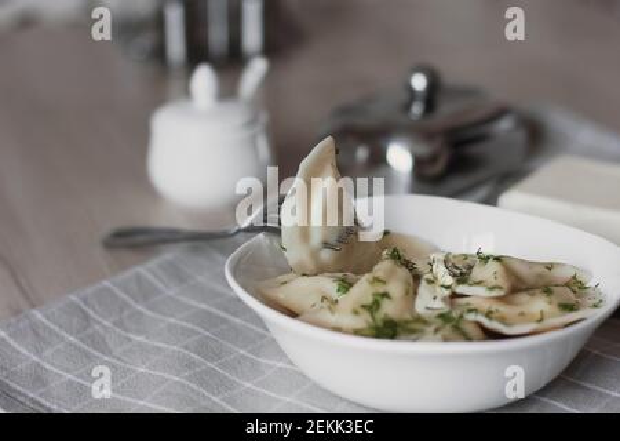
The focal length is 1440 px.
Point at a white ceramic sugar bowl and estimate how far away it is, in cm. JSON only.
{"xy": [207, 145], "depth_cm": 100.8}
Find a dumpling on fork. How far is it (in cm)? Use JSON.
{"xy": [320, 234], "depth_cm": 81.4}
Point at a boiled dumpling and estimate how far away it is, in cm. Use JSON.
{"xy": [498, 273], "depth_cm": 78.4}
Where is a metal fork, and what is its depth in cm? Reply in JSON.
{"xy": [196, 234], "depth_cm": 94.3}
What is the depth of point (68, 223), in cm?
100.7
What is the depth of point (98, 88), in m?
1.29
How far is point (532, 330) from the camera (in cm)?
75.2
